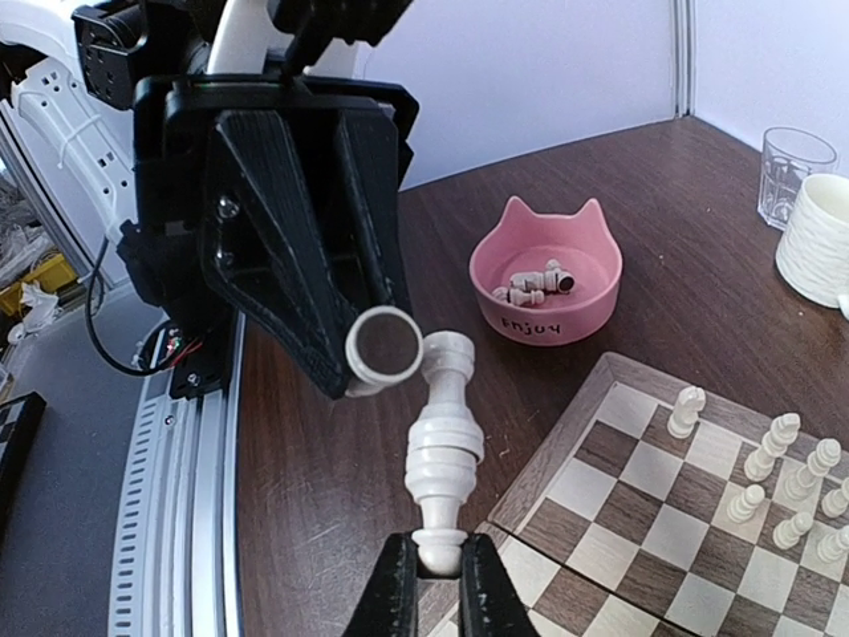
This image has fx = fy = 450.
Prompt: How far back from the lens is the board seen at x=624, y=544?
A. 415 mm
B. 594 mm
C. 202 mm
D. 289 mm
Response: C. 202 mm

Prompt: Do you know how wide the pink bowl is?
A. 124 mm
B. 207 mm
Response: A. 124 mm

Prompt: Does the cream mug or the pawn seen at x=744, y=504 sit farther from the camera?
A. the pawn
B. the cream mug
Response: B. the cream mug

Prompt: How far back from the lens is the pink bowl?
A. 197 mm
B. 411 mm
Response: B. 411 mm

